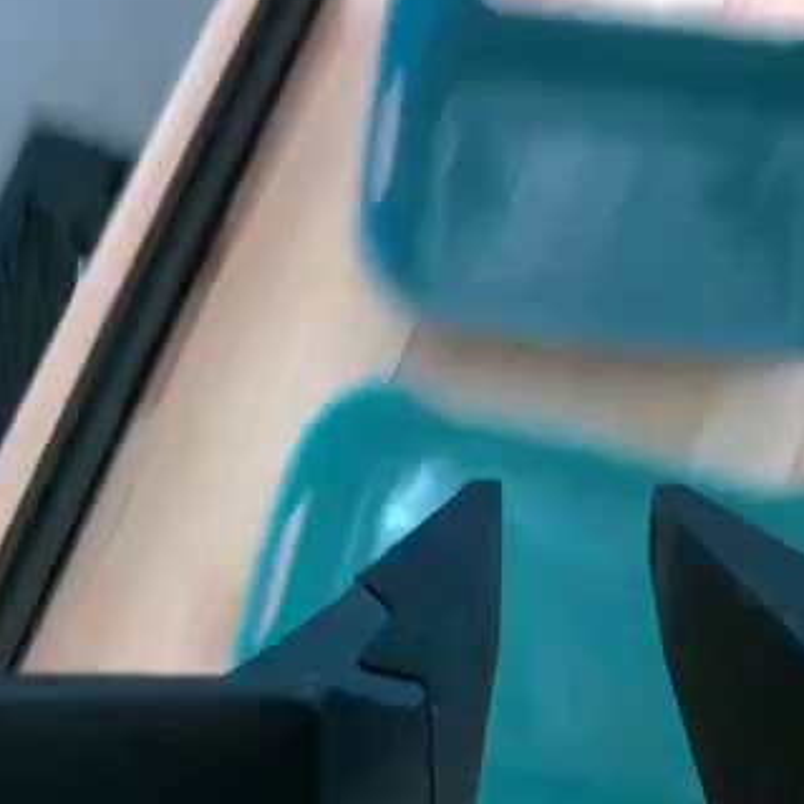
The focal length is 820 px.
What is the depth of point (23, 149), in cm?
115.5
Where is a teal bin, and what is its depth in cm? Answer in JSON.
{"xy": [648, 185], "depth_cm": 36.5}
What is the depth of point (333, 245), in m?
0.356
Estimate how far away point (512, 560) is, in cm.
33.7
